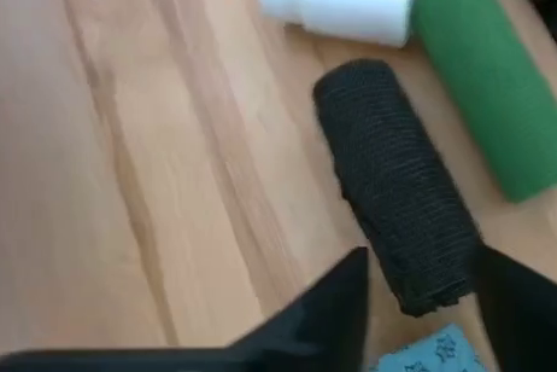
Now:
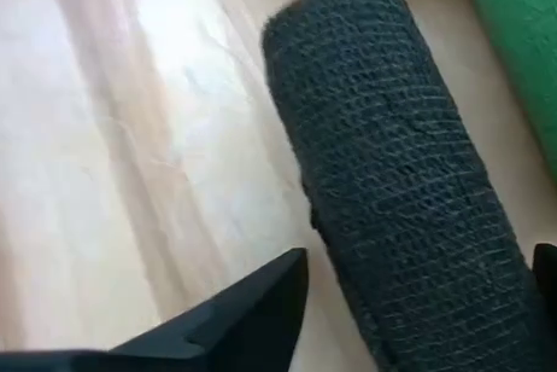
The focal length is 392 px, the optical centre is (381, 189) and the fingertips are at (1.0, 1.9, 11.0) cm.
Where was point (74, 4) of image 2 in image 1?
[192, 83]
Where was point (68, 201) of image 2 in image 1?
[187, 197]
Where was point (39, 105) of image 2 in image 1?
[171, 143]
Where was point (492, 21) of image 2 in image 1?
[443, 74]
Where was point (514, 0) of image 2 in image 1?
[452, 64]
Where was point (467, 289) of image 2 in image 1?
[434, 218]
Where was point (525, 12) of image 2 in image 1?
[459, 70]
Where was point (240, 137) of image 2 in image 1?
[292, 154]
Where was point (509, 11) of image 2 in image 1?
[451, 69]
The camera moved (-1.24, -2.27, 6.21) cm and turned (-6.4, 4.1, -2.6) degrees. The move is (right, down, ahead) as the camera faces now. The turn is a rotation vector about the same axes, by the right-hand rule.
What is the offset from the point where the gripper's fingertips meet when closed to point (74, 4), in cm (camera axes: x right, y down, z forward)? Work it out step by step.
Same point in image 1: (192, 83)
Lens distortion: small
Corrected for the turn = (192, 83) rotated by (6.4, -4.1, 2.6) degrees = (154, 19)
Shift in x = 154 - 74 = 80 px
Pixels from centre = 154 - 381 = -227 px
Depth = (focal length · move right - pixels from centre · move ahead) / shift = (392 · (-1.24) - (-227) · 6.21) / 80 = (-486.08 - (-1409.67)) / 80 = 923.59 / 80 = 11.5 cm
Right of the camera ≈ -9.1 cm
Down from the camera ≈ -5.6 cm
From the fingertips = (right, down, depth) - fingertips = (-9.1, -5.6, 11.5) - (1.0, 1.9, 11.0) = (-10.1, -7.5, 0.5) cm
Between the fingers? no
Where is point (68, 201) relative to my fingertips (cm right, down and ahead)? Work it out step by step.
Same point in image 1: (187, 197)
Lens distortion: small
Corrected for the turn = (187, 197) rotated by (6.4, -4.1, 2.6) degrees = (150, 143)
Shift in x = 150 - 68 = 82 px
Pixels from centre = 150 - 381 = -231 px
Depth = (focal length · move right - pixels from centre · move ahead) / shift = (392 · (-1.24) - (-231) · 6.21) / 82 = (-486.08 - (-1434.51)) / 82 = 948.43 / 82 = 11.6 cm
Right of the camera = (x - centre x) · depth / focal length = (68 - 381) · 11.6 / 392 = -9.3 cm
Down from the camera = (y - centre y) · depth / focal length = (201 - 189) · 11.6 / 392 = 0.4 cm
From the fingertips = (right, down, depth) - fingertips = (-9.3, 0.4, 11.6) - (1.0, 1.9, 11.0) = (-10.3, -1.5, 0.6) cm
Between the fingers? no
